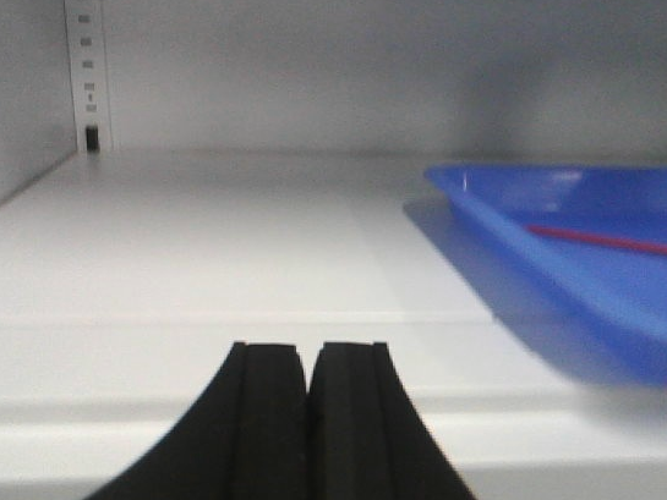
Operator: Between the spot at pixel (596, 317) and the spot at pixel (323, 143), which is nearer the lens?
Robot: spot at pixel (596, 317)
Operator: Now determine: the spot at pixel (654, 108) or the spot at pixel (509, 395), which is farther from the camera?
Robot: spot at pixel (654, 108)
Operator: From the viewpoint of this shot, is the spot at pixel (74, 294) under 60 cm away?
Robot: yes
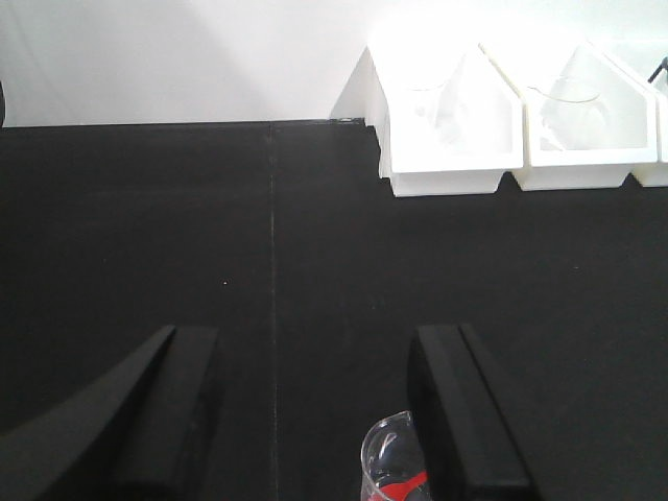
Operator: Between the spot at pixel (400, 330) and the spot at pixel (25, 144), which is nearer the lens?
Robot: spot at pixel (400, 330)
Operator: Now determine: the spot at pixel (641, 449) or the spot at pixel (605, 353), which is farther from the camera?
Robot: spot at pixel (605, 353)
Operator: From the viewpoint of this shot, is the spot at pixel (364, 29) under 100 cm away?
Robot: yes
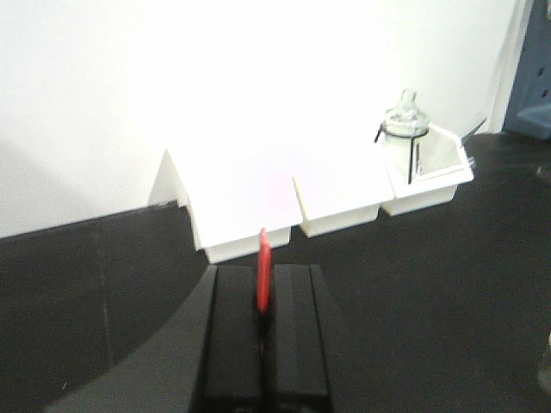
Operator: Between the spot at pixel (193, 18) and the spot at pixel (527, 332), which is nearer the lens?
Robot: spot at pixel (527, 332)
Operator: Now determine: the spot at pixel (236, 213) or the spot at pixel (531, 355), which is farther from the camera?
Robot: spot at pixel (236, 213)
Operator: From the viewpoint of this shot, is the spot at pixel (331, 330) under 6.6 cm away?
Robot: no
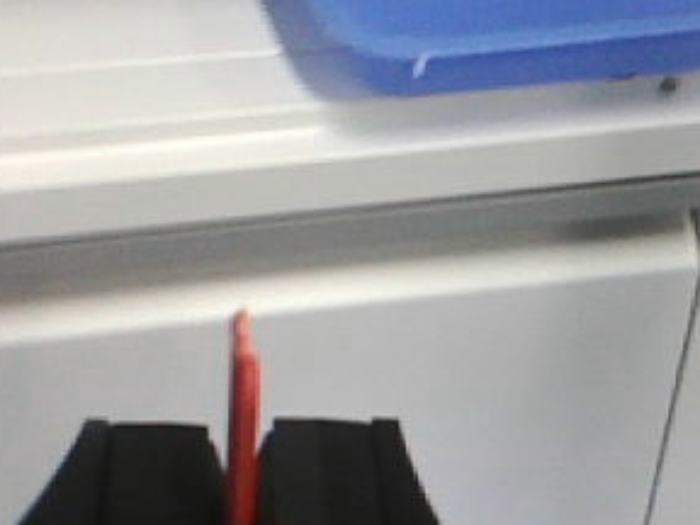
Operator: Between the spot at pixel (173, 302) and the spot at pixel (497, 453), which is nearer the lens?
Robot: spot at pixel (173, 302)
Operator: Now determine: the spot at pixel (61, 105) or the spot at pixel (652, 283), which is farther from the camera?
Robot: spot at pixel (652, 283)
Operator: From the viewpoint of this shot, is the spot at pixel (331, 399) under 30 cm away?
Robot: no
